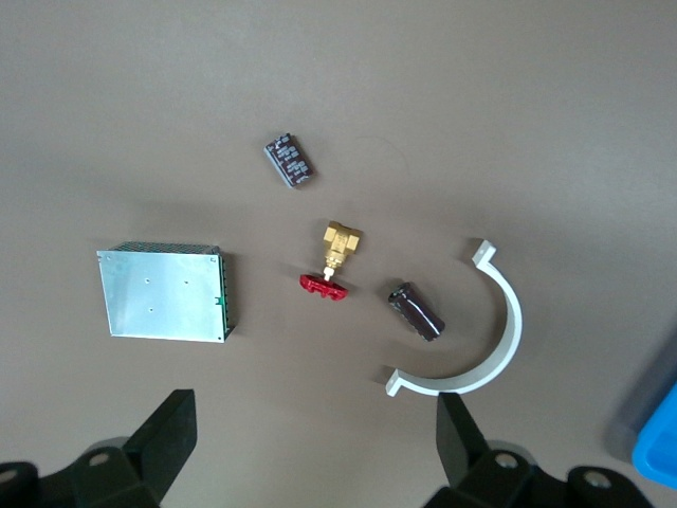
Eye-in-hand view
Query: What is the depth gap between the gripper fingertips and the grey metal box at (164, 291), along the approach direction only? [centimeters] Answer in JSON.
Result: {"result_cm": 26.3}
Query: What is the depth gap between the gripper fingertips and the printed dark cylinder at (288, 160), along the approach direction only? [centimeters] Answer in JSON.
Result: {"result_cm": 23.8}
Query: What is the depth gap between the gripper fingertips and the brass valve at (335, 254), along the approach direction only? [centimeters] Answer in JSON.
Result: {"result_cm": 25.4}
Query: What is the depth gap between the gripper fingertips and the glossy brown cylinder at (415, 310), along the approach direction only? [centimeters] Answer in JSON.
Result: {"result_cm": 25.9}
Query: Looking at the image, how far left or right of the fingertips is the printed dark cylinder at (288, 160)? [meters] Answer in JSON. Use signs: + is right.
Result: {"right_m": -0.041}
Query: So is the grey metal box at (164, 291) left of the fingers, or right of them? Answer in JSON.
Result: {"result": "left"}
